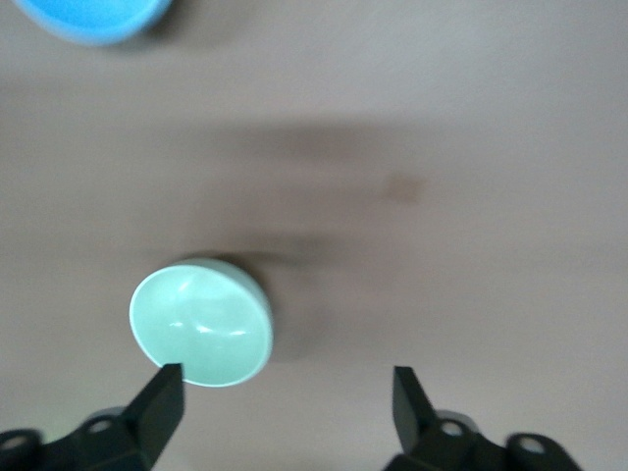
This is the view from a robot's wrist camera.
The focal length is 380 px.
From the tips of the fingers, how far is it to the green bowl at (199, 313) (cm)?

About 24.6 centimeters

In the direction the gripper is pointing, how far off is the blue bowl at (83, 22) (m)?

About 0.146 meters

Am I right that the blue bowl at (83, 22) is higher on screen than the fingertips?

Yes

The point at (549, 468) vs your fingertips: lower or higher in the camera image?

Lower

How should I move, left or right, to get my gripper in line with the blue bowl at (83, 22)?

Left

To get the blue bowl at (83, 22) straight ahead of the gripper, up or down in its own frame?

Up

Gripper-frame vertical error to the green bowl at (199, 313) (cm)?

Down 4.3 centimeters

